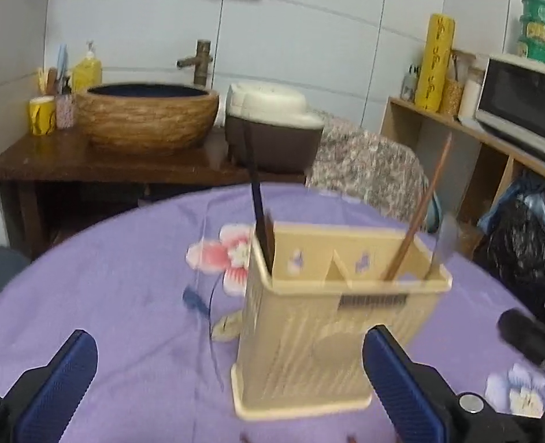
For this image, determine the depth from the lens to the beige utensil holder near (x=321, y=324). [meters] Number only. 0.221
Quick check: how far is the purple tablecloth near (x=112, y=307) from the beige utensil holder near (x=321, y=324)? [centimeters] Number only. 24.4
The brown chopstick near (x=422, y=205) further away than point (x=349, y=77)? no
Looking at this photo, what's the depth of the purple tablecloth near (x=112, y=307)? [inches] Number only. 13.8
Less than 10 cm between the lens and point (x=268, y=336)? no
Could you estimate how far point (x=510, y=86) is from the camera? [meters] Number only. 0.842
